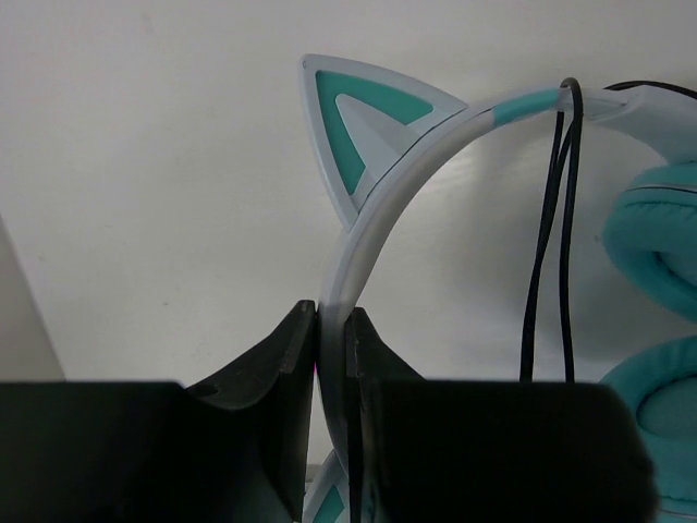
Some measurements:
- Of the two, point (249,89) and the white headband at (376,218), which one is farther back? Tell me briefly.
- Point (249,89).
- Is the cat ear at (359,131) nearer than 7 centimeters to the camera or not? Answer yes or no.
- No.
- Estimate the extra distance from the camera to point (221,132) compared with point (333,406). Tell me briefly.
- About 18.1 centimeters further away.
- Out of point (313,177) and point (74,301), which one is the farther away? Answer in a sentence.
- Point (74,301) is the more distant one.
